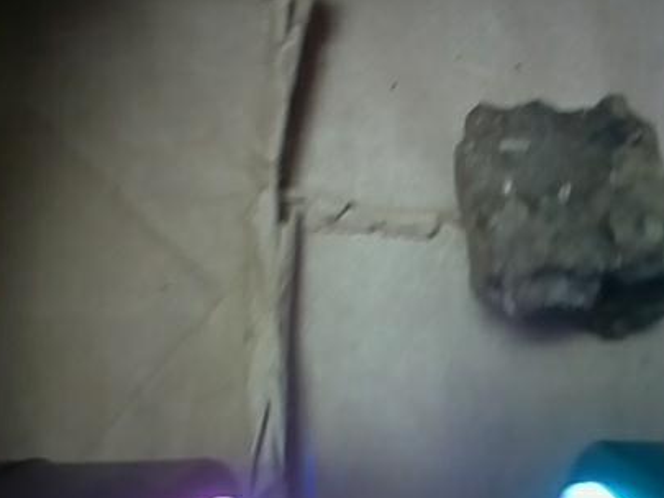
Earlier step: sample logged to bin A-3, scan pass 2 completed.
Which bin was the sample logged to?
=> A-3
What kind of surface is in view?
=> Tan, cardboard-like surface with a raised seam
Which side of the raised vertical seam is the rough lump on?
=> Right side
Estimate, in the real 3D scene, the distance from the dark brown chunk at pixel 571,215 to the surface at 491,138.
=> About 0.6 inches.
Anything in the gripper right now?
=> No, nothing between the fingers
